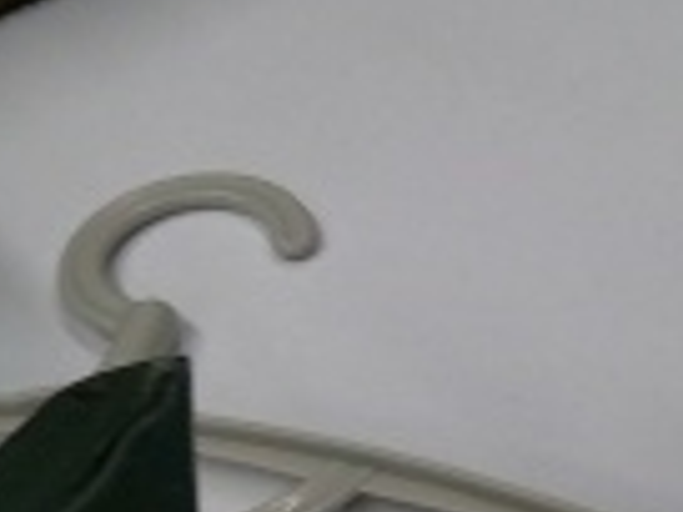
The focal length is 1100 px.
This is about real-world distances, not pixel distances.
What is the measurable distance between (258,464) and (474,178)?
10.8 cm

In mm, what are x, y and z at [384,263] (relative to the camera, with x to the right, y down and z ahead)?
(12, 2, 284)

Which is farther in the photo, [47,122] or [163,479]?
[47,122]

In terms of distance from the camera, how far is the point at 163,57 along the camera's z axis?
14.62 inches

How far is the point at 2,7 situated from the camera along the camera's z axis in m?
0.40

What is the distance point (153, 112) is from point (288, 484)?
15.1 cm

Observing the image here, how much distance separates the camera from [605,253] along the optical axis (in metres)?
0.27

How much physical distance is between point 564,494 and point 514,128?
5.06 inches

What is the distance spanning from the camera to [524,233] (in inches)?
11.18

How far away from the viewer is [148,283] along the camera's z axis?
293mm

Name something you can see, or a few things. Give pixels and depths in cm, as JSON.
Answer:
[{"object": "hook", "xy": [92, 273], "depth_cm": 29.3}]

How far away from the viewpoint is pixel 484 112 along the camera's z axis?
325 mm

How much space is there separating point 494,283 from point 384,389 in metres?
0.04

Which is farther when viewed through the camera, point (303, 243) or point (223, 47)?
point (223, 47)

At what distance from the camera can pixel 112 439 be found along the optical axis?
8.2 cm

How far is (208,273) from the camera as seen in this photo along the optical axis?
292 millimetres

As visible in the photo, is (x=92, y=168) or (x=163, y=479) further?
(x=92, y=168)

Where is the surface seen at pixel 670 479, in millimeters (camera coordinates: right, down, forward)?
(70, 47, 222)
